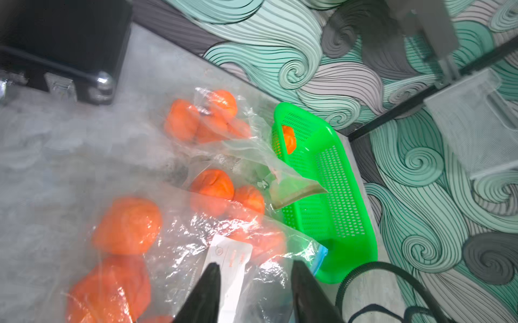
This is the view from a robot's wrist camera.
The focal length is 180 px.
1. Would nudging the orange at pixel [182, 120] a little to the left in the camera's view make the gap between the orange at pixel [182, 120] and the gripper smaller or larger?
Larger
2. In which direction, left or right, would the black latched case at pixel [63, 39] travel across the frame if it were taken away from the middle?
Left
